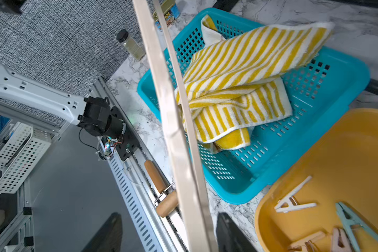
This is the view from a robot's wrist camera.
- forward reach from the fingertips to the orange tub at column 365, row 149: 6.8 in.
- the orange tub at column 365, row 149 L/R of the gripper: Right.
